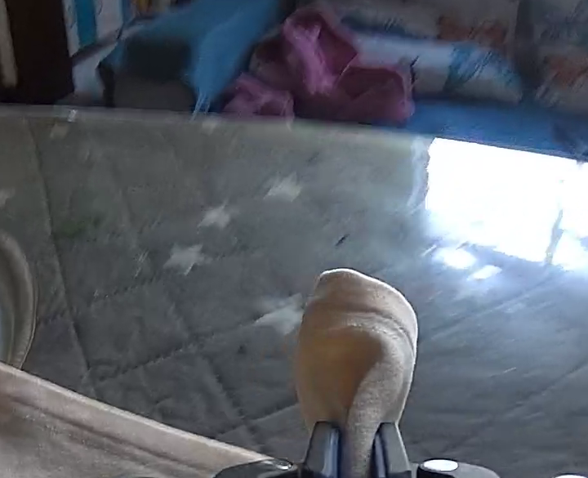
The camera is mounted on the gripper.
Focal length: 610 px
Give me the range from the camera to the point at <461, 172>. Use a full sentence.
The depth of the point at <461, 172> is 39.1cm.
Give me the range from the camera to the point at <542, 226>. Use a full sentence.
The depth of the point at <542, 226> is 33.5cm.
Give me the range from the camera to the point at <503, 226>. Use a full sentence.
The depth of the point at <503, 226> is 33.6cm.
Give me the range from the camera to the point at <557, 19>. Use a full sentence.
The depth of the point at <557, 19> is 144.3cm.
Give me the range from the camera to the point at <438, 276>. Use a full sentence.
The depth of the point at <438, 276> is 29.9cm.
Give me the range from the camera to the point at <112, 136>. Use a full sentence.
The depth of the point at <112, 136> is 46.1cm.
